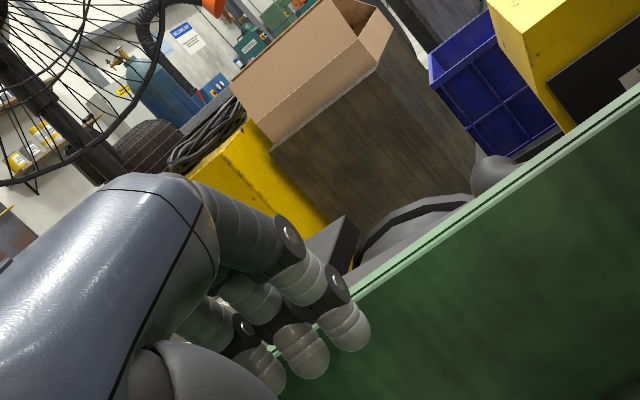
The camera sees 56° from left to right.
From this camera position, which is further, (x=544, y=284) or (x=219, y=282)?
(x=544, y=284)

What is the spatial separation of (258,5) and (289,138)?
7.880 metres

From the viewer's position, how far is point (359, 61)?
1.945 meters

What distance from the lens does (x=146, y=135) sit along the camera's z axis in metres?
2.419

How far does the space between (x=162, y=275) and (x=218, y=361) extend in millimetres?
19

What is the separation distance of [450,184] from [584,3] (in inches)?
50.00

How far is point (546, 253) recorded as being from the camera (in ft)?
0.781

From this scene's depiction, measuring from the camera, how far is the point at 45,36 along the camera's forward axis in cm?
548.7

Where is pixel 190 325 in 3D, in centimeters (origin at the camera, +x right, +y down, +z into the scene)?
(-4.1, 4.0, 19.3)

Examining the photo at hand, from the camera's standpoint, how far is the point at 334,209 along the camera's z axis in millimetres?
2170

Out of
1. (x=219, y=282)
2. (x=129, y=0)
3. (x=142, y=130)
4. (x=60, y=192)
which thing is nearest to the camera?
(x=219, y=282)

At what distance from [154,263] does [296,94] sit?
197.5 centimetres

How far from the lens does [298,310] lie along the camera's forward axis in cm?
19.2

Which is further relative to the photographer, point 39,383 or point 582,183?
point 582,183

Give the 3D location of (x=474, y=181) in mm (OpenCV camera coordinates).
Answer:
(114, -14, 448)

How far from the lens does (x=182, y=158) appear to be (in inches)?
84.18

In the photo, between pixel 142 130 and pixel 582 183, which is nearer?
pixel 582 183

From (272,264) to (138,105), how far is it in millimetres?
5827

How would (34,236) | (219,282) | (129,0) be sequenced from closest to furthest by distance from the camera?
(219,282)
(34,236)
(129,0)

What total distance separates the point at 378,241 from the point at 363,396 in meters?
0.407

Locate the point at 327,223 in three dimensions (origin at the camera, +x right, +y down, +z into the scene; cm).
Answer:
(2.8, 8.7, 224.2)

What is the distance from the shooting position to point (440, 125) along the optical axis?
82.74 inches

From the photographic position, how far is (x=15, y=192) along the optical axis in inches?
173.74
